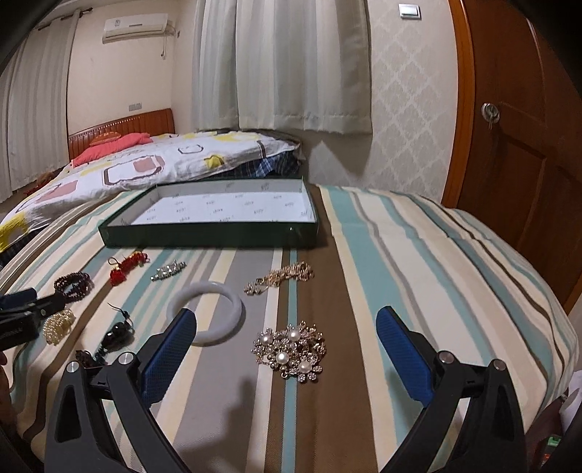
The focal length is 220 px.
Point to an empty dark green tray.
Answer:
(204, 237)

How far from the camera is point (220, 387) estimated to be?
5.02 inches

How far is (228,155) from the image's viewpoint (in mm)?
847

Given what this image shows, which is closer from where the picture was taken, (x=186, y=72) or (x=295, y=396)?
(x=295, y=396)

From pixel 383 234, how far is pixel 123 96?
3022 millimetres

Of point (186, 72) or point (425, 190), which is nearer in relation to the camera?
point (425, 190)

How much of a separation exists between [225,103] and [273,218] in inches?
50.68

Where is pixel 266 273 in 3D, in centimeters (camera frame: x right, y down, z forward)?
(-2.0, 2.5, 23.7)

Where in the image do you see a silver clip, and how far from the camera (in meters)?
(167,271), 0.227 meters

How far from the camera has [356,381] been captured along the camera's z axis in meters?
0.132

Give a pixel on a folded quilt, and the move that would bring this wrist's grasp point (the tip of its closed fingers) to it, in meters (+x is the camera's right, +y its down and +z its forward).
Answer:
[146, 164], offset (-0.551, -0.376, 0.587)

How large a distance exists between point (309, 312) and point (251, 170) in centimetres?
86.1

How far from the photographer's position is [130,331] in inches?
6.18

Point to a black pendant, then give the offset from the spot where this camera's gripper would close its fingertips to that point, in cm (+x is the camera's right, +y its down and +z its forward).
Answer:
(116, 335), offset (-14.3, 3.6, 1.0)

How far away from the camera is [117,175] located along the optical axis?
623 mm

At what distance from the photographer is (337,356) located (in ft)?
0.494

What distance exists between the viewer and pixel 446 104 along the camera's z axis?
0.492 metres

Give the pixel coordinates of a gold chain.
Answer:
(280, 277)

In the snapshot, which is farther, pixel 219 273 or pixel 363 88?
pixel 363 88

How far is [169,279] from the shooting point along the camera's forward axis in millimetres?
221

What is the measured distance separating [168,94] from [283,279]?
10.083ft

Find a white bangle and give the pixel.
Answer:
(206, 313)

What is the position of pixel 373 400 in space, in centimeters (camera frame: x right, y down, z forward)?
(6.0, 10.3, 11.7)
